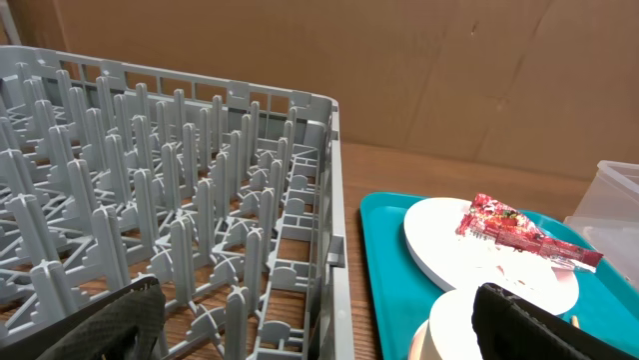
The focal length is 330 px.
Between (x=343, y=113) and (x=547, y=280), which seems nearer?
(x=547, y=280)

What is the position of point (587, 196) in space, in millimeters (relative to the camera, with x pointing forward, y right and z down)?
(442, 368, 22)

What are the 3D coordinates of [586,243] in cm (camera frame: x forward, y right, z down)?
(41.6, 34.5, 8.1)

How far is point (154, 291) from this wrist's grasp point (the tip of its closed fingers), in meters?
0.046

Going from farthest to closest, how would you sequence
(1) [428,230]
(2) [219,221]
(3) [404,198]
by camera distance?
(3) [404,198], (1) [428,230], (2) [219,221]

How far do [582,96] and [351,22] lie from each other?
16.69 inches

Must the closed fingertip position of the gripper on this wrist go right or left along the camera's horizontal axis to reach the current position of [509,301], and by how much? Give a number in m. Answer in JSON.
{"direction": "right", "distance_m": 0.048}

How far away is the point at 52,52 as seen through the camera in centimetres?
46.7

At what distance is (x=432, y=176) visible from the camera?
21.66 inches

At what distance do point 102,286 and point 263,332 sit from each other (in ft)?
0.477

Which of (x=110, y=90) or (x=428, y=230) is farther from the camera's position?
(x=110, y=90)

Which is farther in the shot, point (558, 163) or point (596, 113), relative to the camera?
point (558, 163)

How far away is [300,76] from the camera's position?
562 millimetres

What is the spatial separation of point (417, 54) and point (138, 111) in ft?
1.438

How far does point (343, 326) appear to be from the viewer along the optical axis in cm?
15.9

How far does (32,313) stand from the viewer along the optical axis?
216 mm

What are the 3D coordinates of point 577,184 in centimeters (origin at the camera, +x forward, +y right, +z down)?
(62.0, 49.7, 0.7)

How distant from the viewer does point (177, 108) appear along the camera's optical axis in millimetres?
447

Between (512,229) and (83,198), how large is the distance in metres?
0.433

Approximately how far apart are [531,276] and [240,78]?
51.6 cm

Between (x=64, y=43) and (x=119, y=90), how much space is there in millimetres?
183

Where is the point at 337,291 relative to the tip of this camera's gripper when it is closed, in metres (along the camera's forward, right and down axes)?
(0.083, 0.011, 0.027)

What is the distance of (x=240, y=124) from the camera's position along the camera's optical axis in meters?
0.493

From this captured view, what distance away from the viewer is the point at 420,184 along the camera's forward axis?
519 millimetres

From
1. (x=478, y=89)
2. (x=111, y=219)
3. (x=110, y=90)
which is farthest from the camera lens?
(x=478, y=89)

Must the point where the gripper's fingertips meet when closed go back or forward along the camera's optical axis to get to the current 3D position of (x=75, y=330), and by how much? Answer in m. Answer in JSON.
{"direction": "back", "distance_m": 0.033}

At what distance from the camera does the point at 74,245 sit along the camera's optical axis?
0.932 ft
